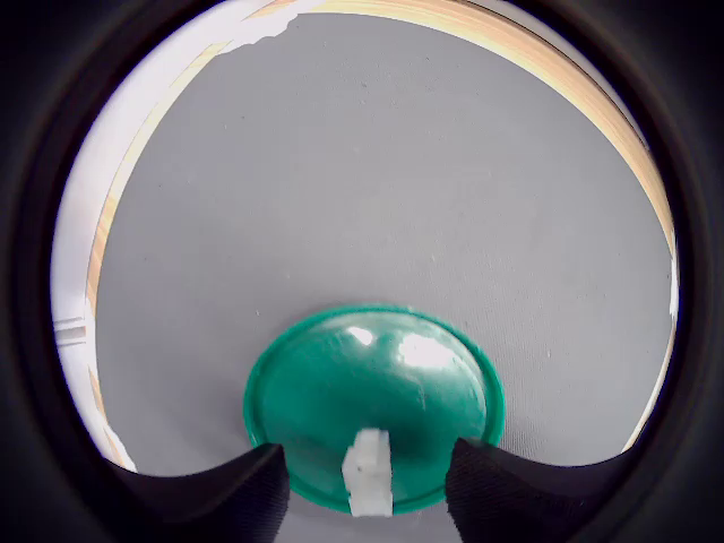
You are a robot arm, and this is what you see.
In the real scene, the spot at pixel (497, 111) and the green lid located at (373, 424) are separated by 0.12 meters, point to point.
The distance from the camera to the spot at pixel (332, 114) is 0.10 meters.
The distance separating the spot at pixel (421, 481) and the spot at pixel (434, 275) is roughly 0.07 meters.
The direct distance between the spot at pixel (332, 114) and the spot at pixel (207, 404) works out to 0.12 meters.
